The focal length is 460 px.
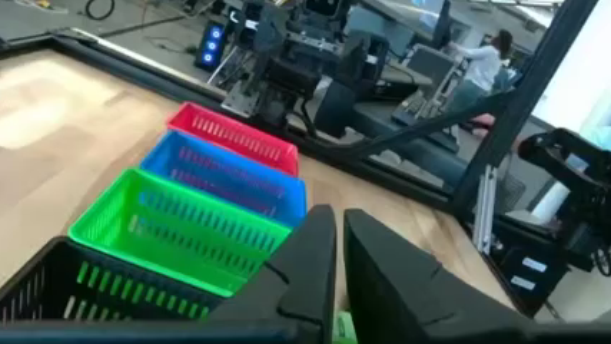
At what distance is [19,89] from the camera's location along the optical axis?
22.29 inches

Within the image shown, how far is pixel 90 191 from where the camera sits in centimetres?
44.1

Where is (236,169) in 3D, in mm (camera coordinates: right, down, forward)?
(-75, -3, 502)

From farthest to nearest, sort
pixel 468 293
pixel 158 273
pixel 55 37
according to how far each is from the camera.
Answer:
pixel 55 37, pixel 158 273, pixel 468 293

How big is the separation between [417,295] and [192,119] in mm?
529

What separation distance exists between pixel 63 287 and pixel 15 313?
44mm

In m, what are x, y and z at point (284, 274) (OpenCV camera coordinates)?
(-0.003, 0.016, 0.073)

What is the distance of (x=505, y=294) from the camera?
637 millimetres

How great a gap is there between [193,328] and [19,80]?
2.211 ft

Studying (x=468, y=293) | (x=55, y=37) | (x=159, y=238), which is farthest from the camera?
(x=55, y=37)

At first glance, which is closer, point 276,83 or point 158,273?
point 158,273

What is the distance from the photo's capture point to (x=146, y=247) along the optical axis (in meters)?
0.397

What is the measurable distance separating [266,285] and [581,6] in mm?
823

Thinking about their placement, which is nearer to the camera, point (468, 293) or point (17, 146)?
point (468, 293)

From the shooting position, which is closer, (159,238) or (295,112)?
(159,238)

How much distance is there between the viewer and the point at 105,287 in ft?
0.976

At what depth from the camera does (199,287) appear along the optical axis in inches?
11.84

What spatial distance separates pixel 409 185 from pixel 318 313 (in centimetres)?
78.5

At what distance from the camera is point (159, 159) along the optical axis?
0.453 meters

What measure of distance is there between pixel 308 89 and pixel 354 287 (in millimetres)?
681

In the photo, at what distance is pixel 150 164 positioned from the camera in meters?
0.429

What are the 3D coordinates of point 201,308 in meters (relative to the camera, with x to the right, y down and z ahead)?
(-0.068, 0.088, 0.305)

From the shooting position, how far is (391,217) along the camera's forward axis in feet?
2.334
